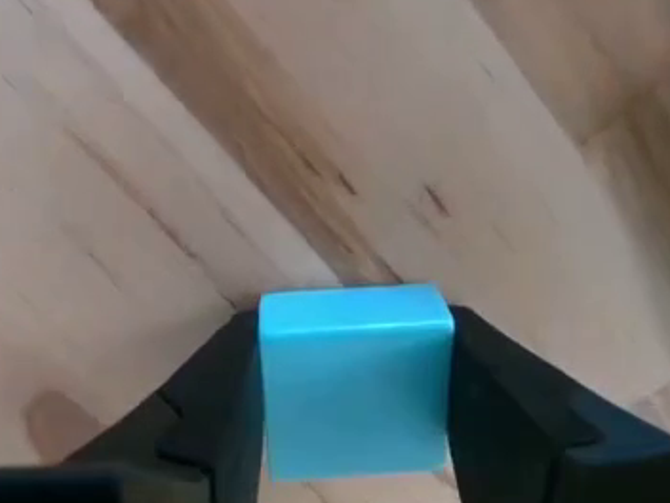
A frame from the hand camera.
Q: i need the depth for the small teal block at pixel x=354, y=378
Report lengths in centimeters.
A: It's roughly 9.5cm from the lens.
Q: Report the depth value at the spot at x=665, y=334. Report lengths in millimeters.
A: The spot at x=665, y=334 sits about 116mm away.
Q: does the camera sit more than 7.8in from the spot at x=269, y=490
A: nope
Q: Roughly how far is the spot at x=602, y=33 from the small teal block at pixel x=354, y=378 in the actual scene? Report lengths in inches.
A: Looks like 2.5in.
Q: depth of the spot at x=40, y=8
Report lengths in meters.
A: That's 0.091m.
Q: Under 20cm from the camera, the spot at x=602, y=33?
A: yep
